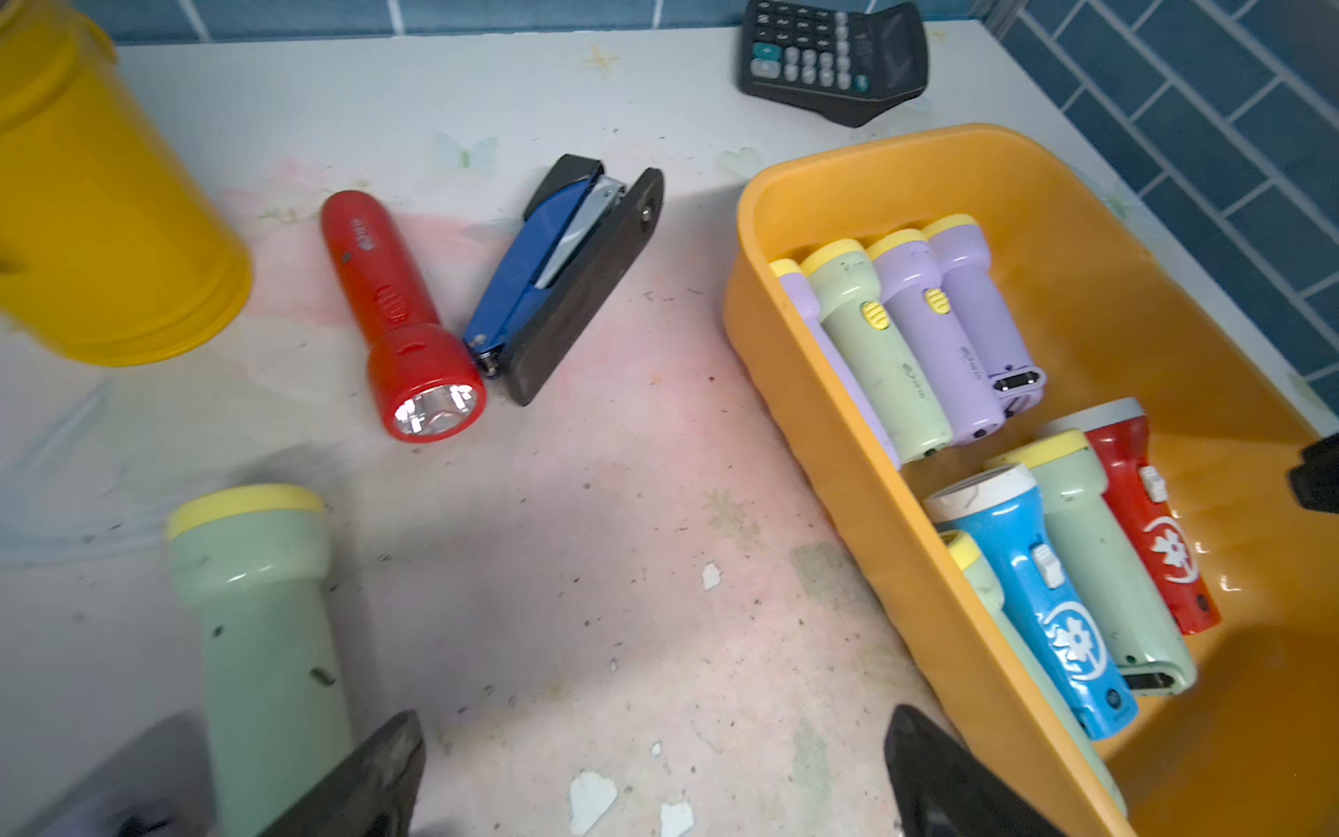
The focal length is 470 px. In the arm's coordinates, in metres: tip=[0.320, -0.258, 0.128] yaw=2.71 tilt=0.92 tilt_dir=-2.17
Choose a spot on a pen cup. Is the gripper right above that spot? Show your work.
Pen cup: at (95, 217)
Where the gripper would land: (596, 697)
Gap right in the picture: about -0.196 m
Gap up in the picture: about 0.153 m
Picture right, in the arm's axes = (cos(yaw), sin(yaw)) = (cos(2.71), sin(2.71)) = (-0.908, 0.418)
Picture up, in the arm's axes = (-sin(yaw), cos(yaw)) = (-0.418, -0.908)
Move = gap right * picture right + gap up * picture up = -0.196 * (-0.908, 0.418) + 0.153 * (-0.418, -0.908) = (0.114, -0.221) m
Target = tip + move = (0.320, -0.258) + (0.114, -0.221) = (0.434, -0.479) m
Distance to move = sqrt(0.114^2 + (-0.221)^2) = 0.249 m
Lined up (within 0.02 m)? 0.249 >= 0.02, so no
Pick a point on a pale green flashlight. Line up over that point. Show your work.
Pale green flashlight: at (259, 615)
Where the gripper would land: (596, 697)
Gap right in the picture: about -0.117 m
Gap up in the picture: about 0.025 m
Picture right, in the arm's axes = (cos(yaw), sin(yaw)) = (cos(2.71), sin(2.71)) = (-0.908, 0.418)
Picture up, in the arm's axes = (-sin(yaw), cos(yaw)) = (-0.418, -0.908)
Move = gap right * picture right + gap up * picture up = -0.117 * (-0.908, 0.418) + 0.025 * (-0.418, -0.908) = (0.096, -0.072) m
Target = tip + move = (0.320, -0.258) + (0.096, -0.072) = (0.416, -0.330) m
Distance to move = sqrt(0.096^2 + (-0.072)^2) = 0.120 m
Lined up already (within 0.02 m)? 0.120 >= 0.02, so no
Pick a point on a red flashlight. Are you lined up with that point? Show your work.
Red flashlight: at (392, 312)
Where the gripper would land: (596, 697)
Gap right in the picture: about -0.100 m
Gap up in the picture: about 0.145 m
Picture right, in the arm's axes = (cos(yaw), sin(yaw)) = (cos(2.71), sin(2.71)) = (-0.908, 0.418)
Picture up, in the arm's axes = (-sin(yaw), cos(yaw)) = (-0.418, -0.908)
Move = gap right * picture right + gap up * picture up = -0.100 * (-0.908, 0.418) + 0.145 * (-0.418, -0.908) = (0.030, -0.173) m
Target = tip + move = (0.320, -0.258) + (0.030, -0.173) = (0.350, -0.431) m
Distance to move = sqrt(0.030^2 + (-0.173)^2) = 0.176 m
Lined up (within 0.02 m)? 0.176 >= 0.02, so no
